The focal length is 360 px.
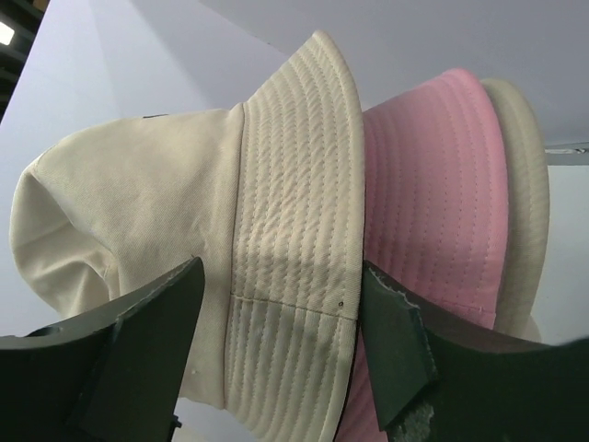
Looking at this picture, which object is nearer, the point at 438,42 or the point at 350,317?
the point at 350,317

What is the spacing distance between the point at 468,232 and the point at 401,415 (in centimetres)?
9.6

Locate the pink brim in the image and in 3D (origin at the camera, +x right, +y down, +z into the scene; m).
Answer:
[433,193], at (0.064, -0.015, 0.167)

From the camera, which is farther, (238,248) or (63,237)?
(63,237)

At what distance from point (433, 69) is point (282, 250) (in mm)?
556

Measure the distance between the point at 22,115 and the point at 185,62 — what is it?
0.38m

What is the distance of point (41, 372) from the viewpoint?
53mm

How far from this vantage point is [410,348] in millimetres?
82

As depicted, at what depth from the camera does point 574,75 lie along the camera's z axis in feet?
1.42

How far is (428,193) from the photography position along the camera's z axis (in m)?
0.17

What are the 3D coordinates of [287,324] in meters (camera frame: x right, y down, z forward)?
(-0.003, 0.040, 0.145)

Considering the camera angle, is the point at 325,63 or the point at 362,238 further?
the point at 325,63

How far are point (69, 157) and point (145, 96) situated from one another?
718mm

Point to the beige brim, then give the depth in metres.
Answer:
(294,221), 0.147 metres

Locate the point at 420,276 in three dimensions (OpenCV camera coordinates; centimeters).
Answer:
(5.7, 2.3, 16.4)

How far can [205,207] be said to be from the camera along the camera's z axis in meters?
0.16

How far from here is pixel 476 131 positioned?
16.7cm

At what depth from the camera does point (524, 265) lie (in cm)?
15.5

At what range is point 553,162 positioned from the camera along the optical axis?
57.5 centimetres
